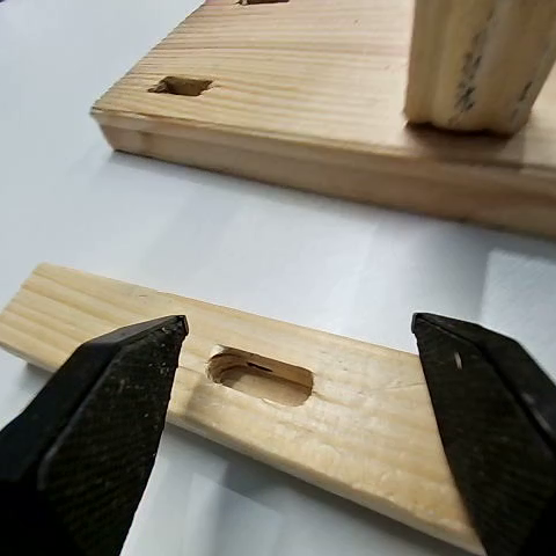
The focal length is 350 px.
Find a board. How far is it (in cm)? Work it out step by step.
Location: (330, 408)
Endpoints: (232, 448), (286, 323)
Size in pixels = √((286 − 232)² + (448 − 323)²) = 136 px
Actual size ≈ 4.0 cm
Depth = focal length × actual size / size in pixels = 350 × 4.0 / 136 = 10.3 cm
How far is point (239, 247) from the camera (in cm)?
16.0
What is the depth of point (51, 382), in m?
0.06
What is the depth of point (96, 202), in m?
0.20
